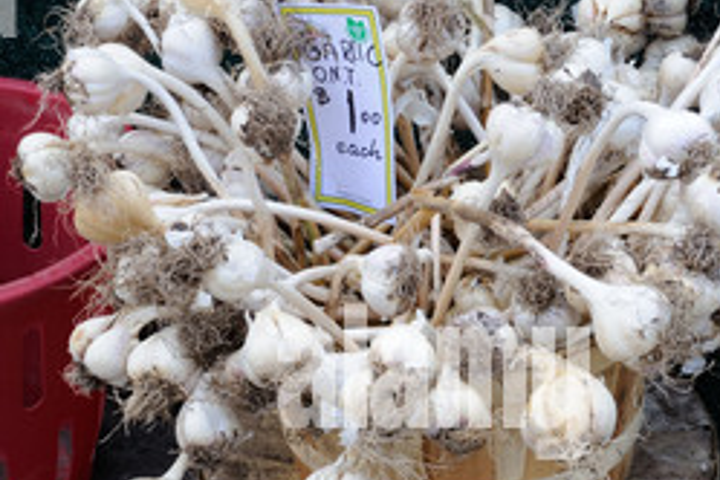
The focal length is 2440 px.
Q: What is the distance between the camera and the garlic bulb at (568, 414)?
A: It's 168.0 centimetres away.
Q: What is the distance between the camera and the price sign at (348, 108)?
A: It's 189.2 centimetres away.
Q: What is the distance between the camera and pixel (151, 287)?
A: It's 175.6 centimetres away.
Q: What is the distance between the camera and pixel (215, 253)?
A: It's 171.6 centimetres away.
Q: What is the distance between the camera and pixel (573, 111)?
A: It's 175.3 centimetres away.
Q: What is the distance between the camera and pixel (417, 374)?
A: It's 167.2 centimetres away.
